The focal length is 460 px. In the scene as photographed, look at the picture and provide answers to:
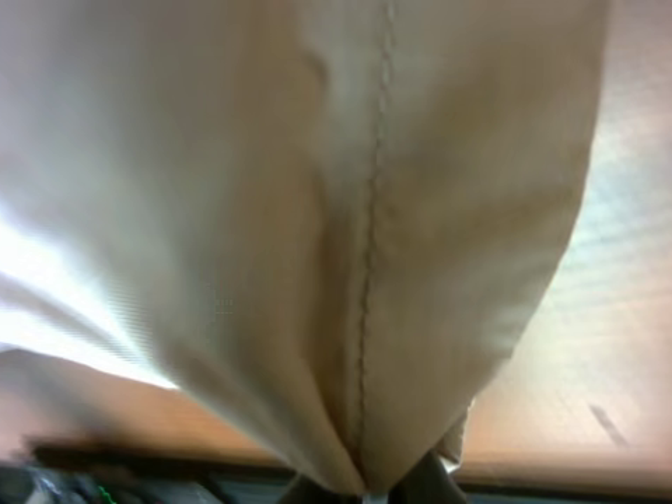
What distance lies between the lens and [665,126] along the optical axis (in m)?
0.11

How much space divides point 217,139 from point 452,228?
0.08 metres

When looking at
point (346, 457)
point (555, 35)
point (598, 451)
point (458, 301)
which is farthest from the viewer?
point (598, 451)

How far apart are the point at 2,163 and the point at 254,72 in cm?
13.0

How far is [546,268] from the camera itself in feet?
0.50

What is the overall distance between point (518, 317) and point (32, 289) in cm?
23.7

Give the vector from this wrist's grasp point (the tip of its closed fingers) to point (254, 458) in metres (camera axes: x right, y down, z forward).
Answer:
(-0.067, 0.118, 0.246)

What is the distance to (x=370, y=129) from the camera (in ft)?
0.43

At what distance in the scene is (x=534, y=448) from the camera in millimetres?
231

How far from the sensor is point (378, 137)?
0.13 meters

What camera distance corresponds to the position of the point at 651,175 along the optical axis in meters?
0.12

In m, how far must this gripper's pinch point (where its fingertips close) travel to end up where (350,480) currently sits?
0.04

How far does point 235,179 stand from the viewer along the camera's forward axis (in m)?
0.16

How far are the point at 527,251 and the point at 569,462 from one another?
15.1cm

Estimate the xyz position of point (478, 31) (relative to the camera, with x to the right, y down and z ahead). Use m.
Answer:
(0.035, -0.054, 0.108)

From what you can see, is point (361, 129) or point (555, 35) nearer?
point (555, 35)

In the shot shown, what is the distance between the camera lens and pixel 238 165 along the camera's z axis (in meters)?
0.15

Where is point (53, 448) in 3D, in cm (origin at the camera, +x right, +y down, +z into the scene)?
(-28.0, 19.7, 47.5)

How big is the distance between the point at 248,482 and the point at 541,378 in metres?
0.25

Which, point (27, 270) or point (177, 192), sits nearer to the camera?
point (177, 192)

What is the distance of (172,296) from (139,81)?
0.285ft

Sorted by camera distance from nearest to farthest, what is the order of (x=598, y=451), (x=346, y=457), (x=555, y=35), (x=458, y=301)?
(x=346, y=457)
(x=555, y=35)
(x=458, y=301)
(x=598, y=451)

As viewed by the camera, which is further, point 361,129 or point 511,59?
point 361,129

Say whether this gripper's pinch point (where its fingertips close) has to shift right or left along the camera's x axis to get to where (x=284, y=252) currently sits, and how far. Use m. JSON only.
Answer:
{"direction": "left", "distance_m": 0.025}

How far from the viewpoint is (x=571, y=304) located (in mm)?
160

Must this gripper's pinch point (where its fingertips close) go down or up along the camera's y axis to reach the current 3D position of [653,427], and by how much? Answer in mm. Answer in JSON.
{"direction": "down", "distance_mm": 45}

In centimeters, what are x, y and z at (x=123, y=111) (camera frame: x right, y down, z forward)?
(-7.1, -4.8, 15.9)
